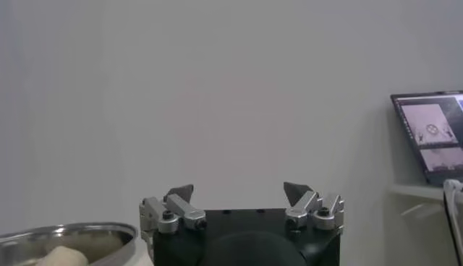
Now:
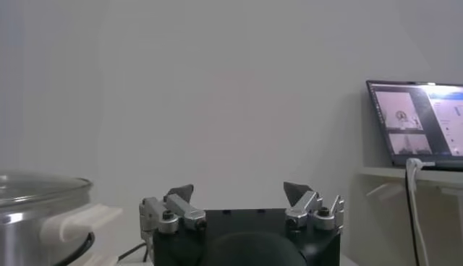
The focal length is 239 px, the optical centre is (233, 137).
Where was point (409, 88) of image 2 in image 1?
[438, 99]
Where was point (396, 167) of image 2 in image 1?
[432, 185]
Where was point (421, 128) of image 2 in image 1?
[455, 140]
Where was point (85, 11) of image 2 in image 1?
[112, 54]
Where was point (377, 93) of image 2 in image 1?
[403, 107]
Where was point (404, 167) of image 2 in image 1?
[440, 186]
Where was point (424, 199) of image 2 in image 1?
out of view
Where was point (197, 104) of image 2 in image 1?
[221, 133]
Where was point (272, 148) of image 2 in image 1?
[298, 171]
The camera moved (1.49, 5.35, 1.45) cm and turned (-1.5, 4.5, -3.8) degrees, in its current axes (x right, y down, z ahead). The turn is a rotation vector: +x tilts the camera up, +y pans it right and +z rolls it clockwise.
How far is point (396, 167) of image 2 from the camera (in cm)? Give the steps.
Same point in image 1: (432, 185)
Lens distortion: small
Corrected for the turn = (432, 185) rotated by (1.5, -4.5, 3.8) degrees = (398, 188)
Shift in y = 188 - 167 = 21 px
Pixels from centre = 188 - 137 = 51 px
Depth = (focal length * move down - pixels from centre * move ahead) / shift = (239 * 5.35 - 51 * 1.45) / 21 = (1278.65 - 73.95) / 21 = 1204.7 / 21 = 57.4 cm
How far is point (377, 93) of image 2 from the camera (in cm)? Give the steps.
Same point in image 1: (403, 107)
Lens distortion: small
Corrected for the turn = (403, 107) rotated by (1.5, -4.5, 3.8) degrees = (378, 113)
Shift in y = 113 - 93 = 20 px
Pixels from centre = 113 - 137 = -24 px
Depth = (focal length * move down - pixels from centre * move ahead) / shift = (239 * 5.35 - (-24) * 1.45) / 20 = (1278.65 - (-34.8)) / 20 = 1313.45 / 20 = 65.7 cm
